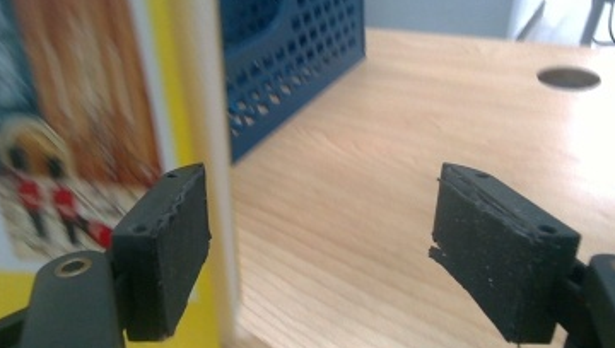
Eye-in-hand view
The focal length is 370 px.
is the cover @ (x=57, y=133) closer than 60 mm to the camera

No.

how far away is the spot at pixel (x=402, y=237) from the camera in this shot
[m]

~0.238 m.

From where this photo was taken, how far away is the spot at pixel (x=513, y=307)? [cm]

~6.9 cm.

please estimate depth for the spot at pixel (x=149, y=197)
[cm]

~7.8 cm.

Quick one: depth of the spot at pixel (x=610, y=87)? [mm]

~342 mm.

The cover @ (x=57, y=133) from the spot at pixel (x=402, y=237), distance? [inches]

~7.6 in.

